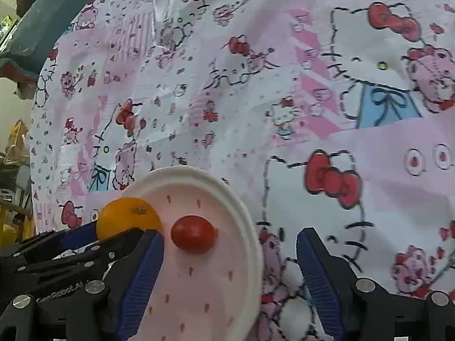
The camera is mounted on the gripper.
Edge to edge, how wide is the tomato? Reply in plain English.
About 3.8 cm, judging by the image.
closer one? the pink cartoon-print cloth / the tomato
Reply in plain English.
The pink cartoon-print cloth is closer.
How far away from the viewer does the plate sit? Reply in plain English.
The depth is 20.2 cm.
